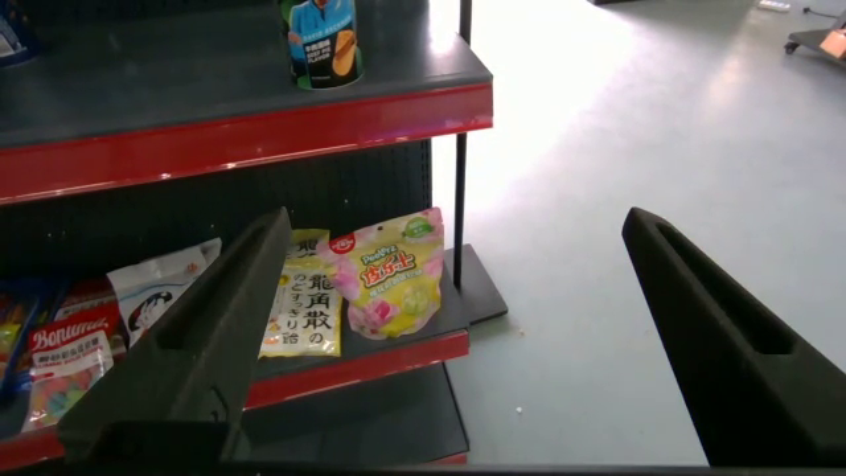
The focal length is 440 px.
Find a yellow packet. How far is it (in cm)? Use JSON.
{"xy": [384, 259], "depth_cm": 62.1}
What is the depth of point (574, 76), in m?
2.717
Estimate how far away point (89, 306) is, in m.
0.705
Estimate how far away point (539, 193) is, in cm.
193.9
